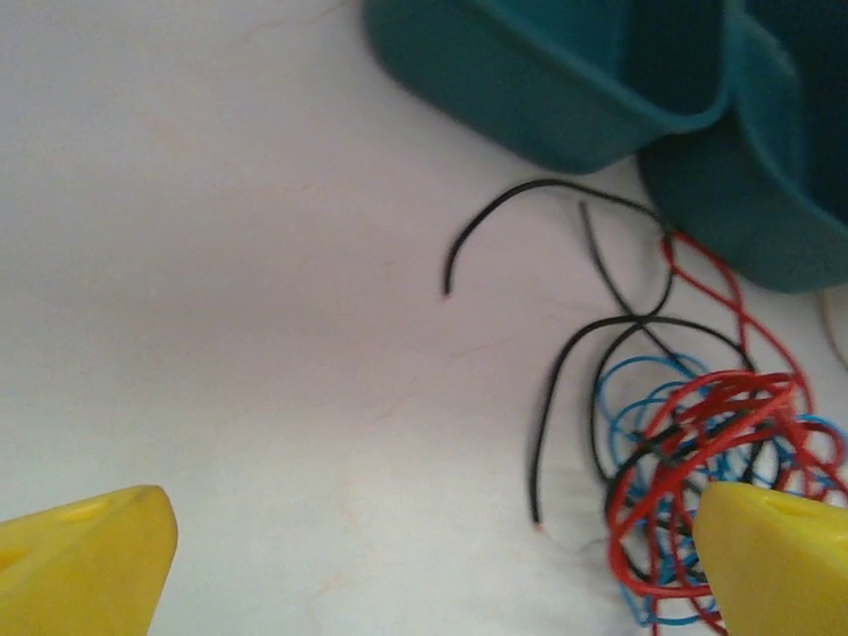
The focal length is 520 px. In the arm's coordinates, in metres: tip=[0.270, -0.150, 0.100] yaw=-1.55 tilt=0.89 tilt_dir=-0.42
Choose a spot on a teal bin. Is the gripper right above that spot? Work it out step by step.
Teal bin: pixel (573, 82)
Going straight down, the gripper lands at: (307, 505)
Error right in the picture ≈ 0.069 m
Error up in the picture ≈ 0.144 m
Picture right, in the arm's axes = (cos(yaw), sin(yaw)) = (cos(-1.55), sin(-1.55)) = (0.021, -1.000)
Picture up, in the arm's axes = (-sin(yaw), cos(yaw)) = (1.000, 0.021)
Move = error right × picture right + error up × picture up = 0.069 × (0.021, -1.000) + 0.144 × (1.000, 0.021) = (0.145, -0.066) m
Goal = tip + move = (0.270, -0.150) + (0.145, -0.066) = (0.415, -0.216) m
Distance to move = √(0.145² + (-0.066)²) = 0.159 m
Lined up (within 0.02 m)? 0.159 ≥ 0.02, so no
